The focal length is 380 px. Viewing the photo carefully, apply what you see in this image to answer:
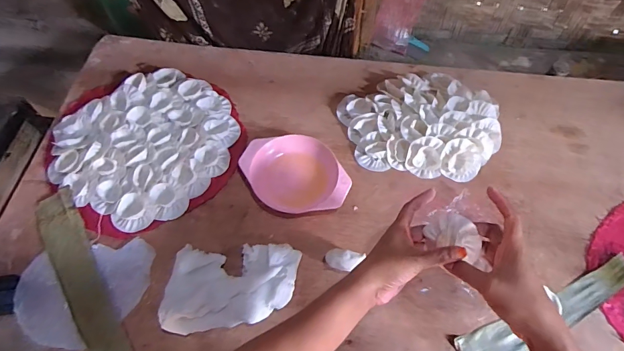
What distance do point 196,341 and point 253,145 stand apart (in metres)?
0.32

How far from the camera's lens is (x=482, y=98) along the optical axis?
0.72 metres

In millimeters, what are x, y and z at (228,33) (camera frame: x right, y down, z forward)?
(-178, -302, 818)

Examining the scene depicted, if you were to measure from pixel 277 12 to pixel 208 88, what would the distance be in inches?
8.17

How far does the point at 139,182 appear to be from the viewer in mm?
646

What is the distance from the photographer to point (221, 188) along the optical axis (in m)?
0.66

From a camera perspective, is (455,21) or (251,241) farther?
(455,21)

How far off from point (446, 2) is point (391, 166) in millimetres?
444

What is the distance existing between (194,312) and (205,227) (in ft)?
0.48

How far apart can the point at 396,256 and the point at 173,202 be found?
0.39 m

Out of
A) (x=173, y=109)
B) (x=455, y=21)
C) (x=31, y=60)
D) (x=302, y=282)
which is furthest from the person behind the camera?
(x=31, y=60)

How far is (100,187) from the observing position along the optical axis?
2.116 feet

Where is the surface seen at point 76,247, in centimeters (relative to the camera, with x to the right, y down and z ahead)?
(-36.6, 11.3, 59.7)

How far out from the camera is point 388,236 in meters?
0.46

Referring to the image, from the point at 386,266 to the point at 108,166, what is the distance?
1.682ft

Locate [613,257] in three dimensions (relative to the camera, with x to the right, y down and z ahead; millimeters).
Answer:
(479, 130, 584)

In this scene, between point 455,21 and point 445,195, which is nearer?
point 445,195

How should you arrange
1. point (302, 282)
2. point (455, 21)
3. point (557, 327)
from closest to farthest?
point (557, 327) → point (302, 282) → point (455, 21)

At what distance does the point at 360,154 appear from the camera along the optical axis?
683 mm

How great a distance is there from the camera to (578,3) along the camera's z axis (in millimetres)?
814

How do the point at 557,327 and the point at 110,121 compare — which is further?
the point at 110,121

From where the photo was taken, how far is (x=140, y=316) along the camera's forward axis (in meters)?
0.56

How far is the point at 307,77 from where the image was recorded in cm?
78.2
